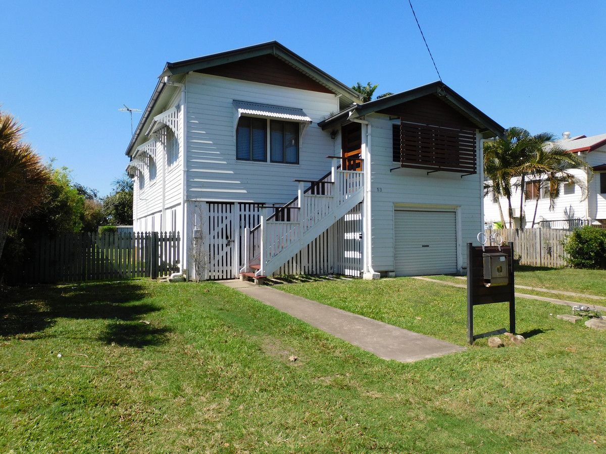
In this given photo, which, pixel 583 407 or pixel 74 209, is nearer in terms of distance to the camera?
pixel 583 407

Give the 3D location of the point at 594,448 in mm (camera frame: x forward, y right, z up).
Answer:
(3219, 2198, -1672)

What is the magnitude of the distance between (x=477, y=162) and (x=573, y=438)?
14351 millimetres

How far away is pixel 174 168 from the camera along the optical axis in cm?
1471

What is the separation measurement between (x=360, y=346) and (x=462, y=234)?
37.5 feet

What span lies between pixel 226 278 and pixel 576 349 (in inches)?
369

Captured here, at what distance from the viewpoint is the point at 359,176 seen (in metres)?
14.1

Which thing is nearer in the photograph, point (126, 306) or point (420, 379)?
point (420, 379)

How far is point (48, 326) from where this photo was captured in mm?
6582

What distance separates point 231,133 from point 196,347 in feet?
31.5

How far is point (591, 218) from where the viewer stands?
2725 cm

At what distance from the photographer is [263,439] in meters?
3.32

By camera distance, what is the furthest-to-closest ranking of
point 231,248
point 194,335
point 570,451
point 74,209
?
point 74,209
point 231,248
point 194,335
point 570,451

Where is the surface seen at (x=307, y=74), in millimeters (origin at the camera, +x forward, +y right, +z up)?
(15219, 171, 5425)

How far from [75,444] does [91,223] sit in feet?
110

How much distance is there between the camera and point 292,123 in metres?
15.2

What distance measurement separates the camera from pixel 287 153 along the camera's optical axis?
49.1 feet

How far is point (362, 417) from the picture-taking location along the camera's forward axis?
146 inches

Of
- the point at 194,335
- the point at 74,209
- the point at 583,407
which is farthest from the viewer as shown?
the point at 74,209

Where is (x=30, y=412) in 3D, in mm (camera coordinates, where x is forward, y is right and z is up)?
(3607, -2301, -1567)

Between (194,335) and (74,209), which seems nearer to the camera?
(194,335)

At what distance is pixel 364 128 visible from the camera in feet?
46.1

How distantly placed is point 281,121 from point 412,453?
1298 centimetres
